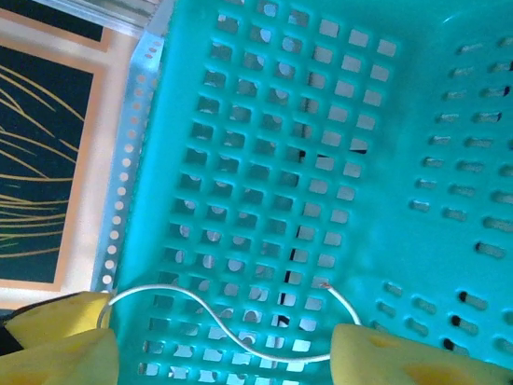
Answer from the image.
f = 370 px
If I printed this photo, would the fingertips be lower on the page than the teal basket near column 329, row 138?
yes
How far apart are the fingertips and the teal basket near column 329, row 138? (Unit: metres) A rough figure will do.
0.11 m
